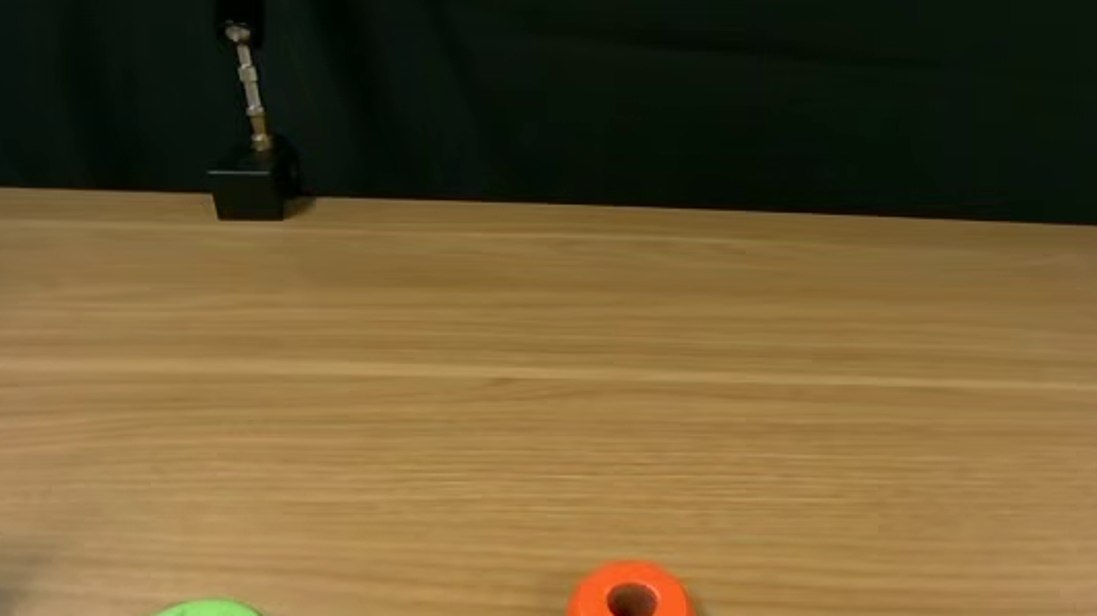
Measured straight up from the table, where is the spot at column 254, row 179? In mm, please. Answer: 29mm
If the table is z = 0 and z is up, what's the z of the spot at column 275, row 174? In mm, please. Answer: 30mm
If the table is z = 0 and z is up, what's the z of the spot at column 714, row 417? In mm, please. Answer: 0mm
